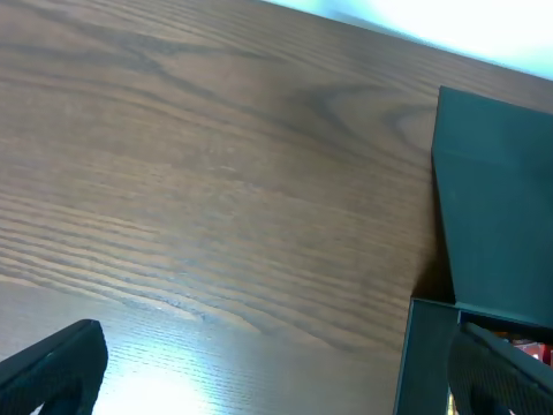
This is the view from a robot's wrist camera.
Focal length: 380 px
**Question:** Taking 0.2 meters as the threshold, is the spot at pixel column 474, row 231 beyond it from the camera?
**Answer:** yes

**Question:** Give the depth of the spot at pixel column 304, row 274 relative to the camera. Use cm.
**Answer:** approx. 38.6 centimeters

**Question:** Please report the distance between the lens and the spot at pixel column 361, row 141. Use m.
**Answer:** approx. 0.413 meters

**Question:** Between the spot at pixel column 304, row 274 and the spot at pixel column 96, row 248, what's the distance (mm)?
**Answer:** approx. 209 millimeters

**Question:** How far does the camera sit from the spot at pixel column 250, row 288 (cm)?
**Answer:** approx. 37.7 centimeters

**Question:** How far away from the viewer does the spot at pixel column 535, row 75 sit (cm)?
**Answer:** approx. 45.3 centimeters

